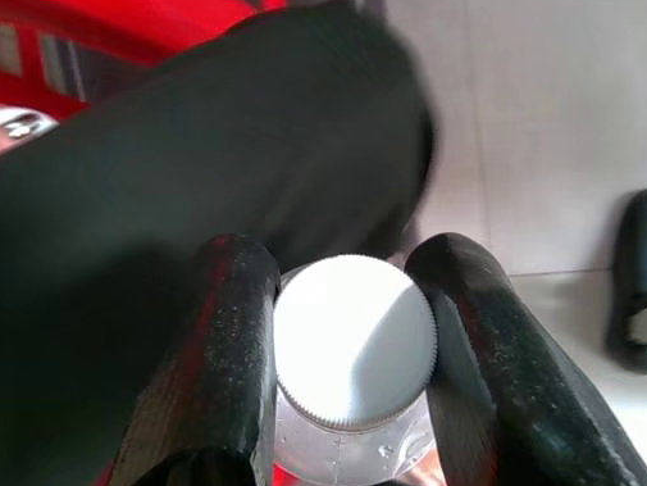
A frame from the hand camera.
Question: Does the point at (x=582, y=205) fall at a range of less than 0.3 m from the camera?
A: No
B: Yes
Answer: A

Question: I want to know how far the point at (x=537, y=367) is from the camera.
A: 0.134 m
B: 0.290 m
C: 0.062 m
D: 0.625 m
Answer: C

Question: Is the camera more than 0.4 m away from the point at (x=566, y=308)?
A: Yes
B: No
Answer: A

Question: which is deeper the point at (x=596, y=94) or the white ribbed cap at (x=354, y=343)
A: the white ribbed cap at (x=354, y=343)
B: the point at (x=596, y=94)
Answer: B

Question: Taking 0.06 m as the threshold, is the point at (x=279, y=332) beyond it from the camera?
A: Yes
B: No
Answer: A

